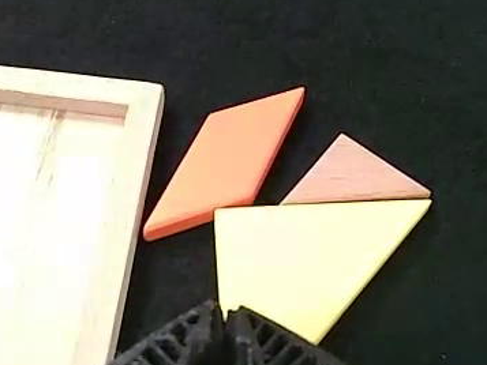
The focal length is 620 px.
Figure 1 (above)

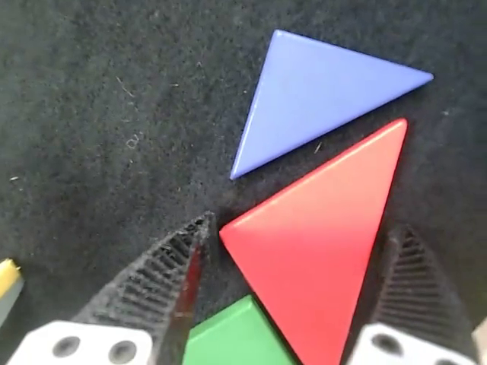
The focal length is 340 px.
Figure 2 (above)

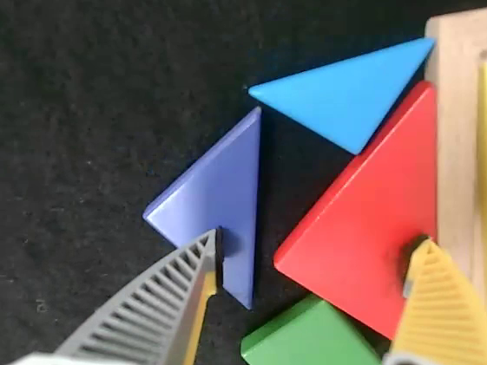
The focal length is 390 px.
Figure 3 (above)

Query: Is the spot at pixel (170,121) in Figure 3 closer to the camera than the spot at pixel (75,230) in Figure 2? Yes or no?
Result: yes
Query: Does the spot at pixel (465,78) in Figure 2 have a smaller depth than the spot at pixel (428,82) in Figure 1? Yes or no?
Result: yes
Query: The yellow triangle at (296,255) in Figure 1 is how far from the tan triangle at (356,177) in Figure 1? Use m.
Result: 0.033 meters
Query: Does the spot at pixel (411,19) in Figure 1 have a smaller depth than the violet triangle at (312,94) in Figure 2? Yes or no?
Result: no
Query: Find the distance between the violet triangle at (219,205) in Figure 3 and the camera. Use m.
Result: 0.118 meters
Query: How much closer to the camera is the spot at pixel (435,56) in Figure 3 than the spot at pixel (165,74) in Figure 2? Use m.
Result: 0.028 meters
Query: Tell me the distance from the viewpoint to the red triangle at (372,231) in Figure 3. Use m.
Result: 0.116 meters
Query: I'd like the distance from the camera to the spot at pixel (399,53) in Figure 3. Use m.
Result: 0.099 meters
